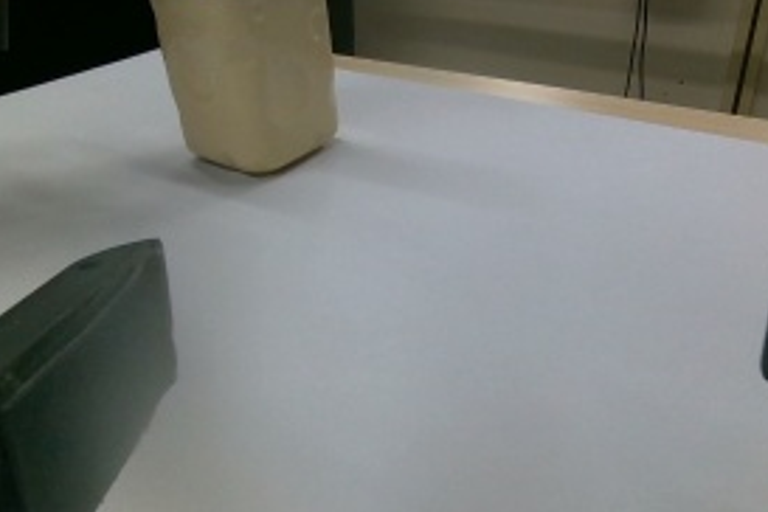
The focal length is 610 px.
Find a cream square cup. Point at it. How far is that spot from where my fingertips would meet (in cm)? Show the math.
Where the fingertips would meet: pixel (461, 254), depth ≈ 11.2 cm
Cream square cup: pixel (240, 32), depth ≈ 32.4 cm
Forward = object depth - fingertip depth = 32.4 - 11.2 = 21.2 cm
Right of the fingertips ≈ -10.0 cm
Down from the fingertips ≈ -10.5 cm
Straight-line distance = √(forward² + right² + down²) = √(21.2² + (-10.0)² + (-10.5)²) = 25.7 cm
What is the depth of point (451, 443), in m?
0.196
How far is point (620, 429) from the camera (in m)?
0.198
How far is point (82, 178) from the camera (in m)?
0.383
